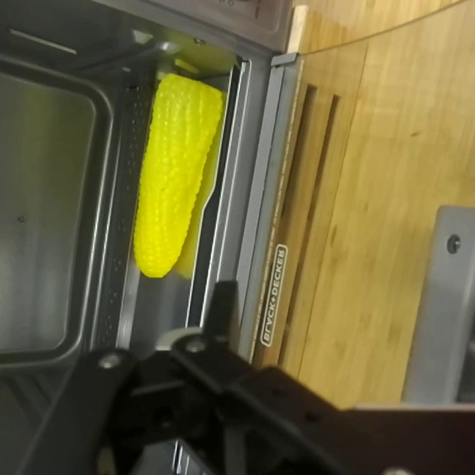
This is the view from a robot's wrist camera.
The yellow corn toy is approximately 0.05m in width.
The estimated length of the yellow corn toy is 0.16m.
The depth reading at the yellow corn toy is 0.36m.
